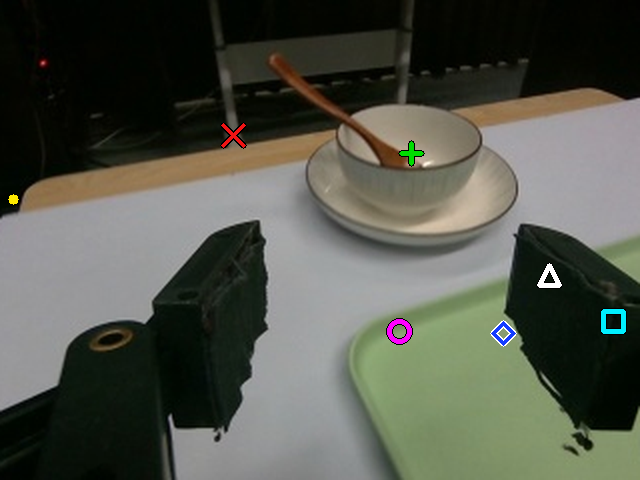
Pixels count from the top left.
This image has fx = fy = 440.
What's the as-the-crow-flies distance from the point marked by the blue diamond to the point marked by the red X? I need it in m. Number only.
1.627
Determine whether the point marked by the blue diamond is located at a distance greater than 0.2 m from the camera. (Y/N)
Y.
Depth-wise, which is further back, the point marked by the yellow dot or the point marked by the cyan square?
point marked by the yellow dot
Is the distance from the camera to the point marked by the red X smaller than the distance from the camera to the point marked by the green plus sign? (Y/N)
N.
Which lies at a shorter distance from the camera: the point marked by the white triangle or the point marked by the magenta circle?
point marked by the white triangle
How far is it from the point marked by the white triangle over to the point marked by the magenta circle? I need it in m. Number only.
0.194
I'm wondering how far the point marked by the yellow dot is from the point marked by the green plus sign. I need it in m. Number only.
1.480
